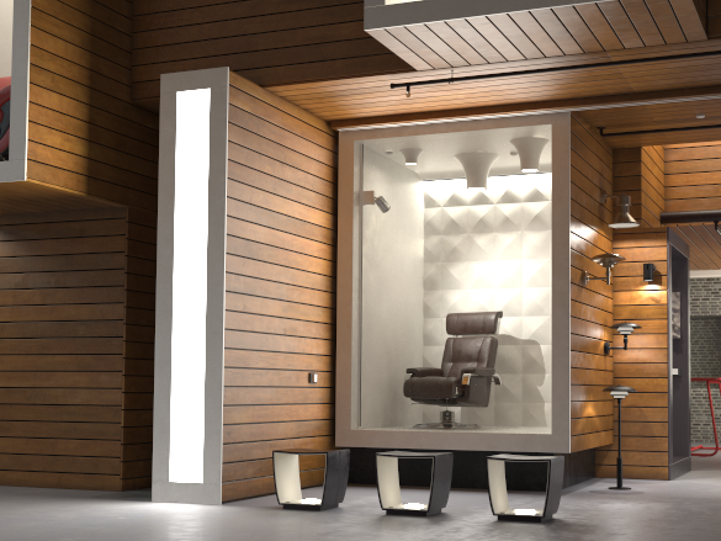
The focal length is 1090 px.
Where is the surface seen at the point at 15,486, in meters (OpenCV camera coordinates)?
(-2.79, 1.75, 8.90)

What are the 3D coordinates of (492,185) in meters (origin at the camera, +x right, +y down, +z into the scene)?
(1.28, -0.82, 10.59)

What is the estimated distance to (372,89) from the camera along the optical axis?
8.31 metres

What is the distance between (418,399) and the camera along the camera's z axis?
978 cm

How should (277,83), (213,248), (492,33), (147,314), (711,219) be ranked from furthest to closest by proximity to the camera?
(711,219) > (147,314) > (277,83) > (213,248) > (492,33)

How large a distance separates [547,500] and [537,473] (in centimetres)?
211

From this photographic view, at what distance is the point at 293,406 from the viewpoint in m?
8.59

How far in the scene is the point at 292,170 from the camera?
8722mm

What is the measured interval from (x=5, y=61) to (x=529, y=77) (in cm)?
447

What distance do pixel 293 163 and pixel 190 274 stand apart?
1433mm

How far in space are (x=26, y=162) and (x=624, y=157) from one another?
5.36 m

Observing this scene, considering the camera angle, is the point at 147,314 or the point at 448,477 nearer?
the point at 448,477

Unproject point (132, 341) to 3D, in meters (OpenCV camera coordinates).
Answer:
(-1.80, 0.57, 8.72)

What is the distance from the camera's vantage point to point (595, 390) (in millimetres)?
9257

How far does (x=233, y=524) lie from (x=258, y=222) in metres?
2.54

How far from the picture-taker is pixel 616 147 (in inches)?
397

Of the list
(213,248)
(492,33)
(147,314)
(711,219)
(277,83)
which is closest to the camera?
(492,33)

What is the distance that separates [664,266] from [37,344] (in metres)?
5.50

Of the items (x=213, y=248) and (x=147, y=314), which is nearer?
(x=213, y=248)

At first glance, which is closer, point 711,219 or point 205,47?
point 205,47

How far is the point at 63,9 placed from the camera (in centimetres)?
812

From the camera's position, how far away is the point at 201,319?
306 inches

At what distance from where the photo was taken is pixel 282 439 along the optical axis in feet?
27.7
